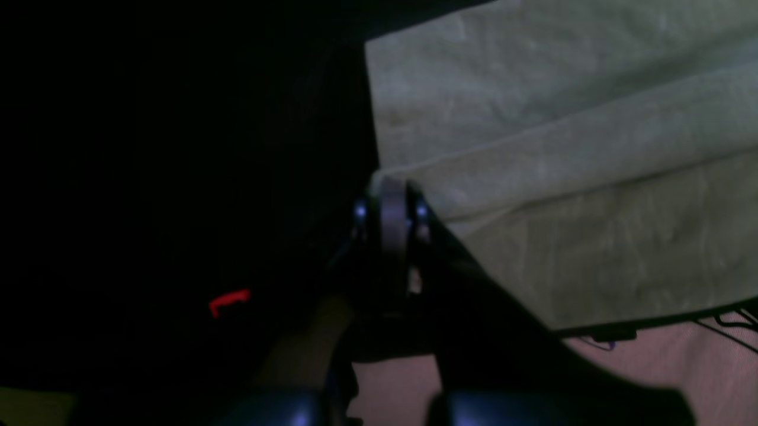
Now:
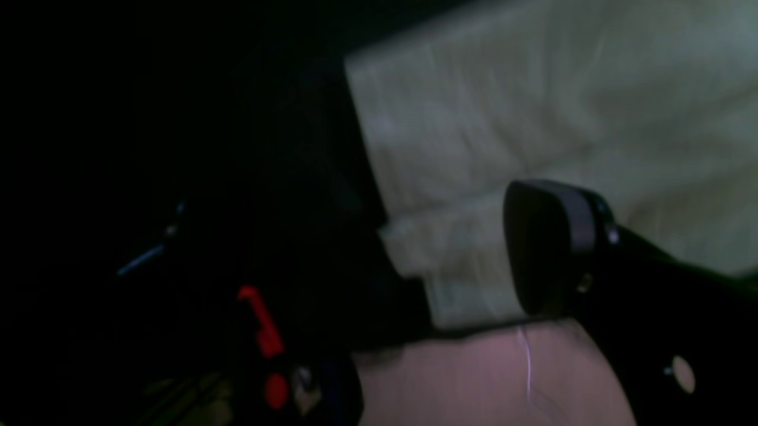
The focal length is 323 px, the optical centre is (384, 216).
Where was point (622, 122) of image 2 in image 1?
[672, 133]
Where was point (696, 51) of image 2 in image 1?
out of view
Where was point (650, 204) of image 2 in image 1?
[692, 223]
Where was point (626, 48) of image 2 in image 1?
[684, 50]
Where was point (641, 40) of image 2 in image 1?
[701, 42]
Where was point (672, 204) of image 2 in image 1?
[715, 223]
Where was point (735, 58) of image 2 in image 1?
out of view
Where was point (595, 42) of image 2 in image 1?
[650, 41]
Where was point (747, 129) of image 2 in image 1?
out of view
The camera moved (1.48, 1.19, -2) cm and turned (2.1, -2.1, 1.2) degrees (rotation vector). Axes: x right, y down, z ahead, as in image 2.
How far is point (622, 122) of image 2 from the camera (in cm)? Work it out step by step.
Match in image 1: (672, 133)
Lens distortion: small
With the camera's turn undone = (672, 133) rotated by (-2.1, 2.1, -1.2) degrees = (689, 137)
Shift in x = 689 − 622 = 67 px
Pixels from centre = 689 − 384 = 305 px
Depth = (focal length × move right − pixels from centre × move ahead) ÷ shift = (323 × 1.48 − 305 × (-2)) ÷ 67 = (478.04 − (-610)) ÷ 67 = 1088.04 ÷ 67 = 16.2 cm
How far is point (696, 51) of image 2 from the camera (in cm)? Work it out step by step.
Match in image 1: out of view, so can't triangulate
Estimated depth ≈ 14.6 cm
